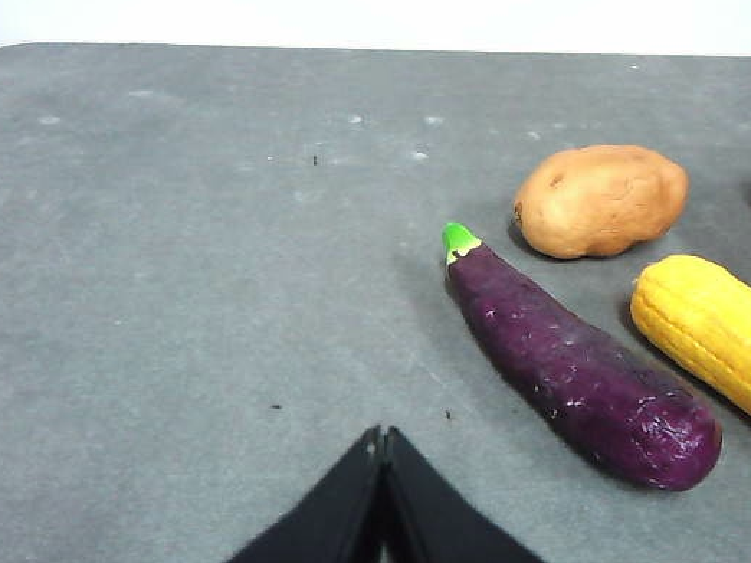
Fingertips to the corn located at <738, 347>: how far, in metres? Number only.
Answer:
0.197
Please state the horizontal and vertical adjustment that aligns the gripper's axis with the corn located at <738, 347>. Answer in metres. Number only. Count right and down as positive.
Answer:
0.145, 0.033
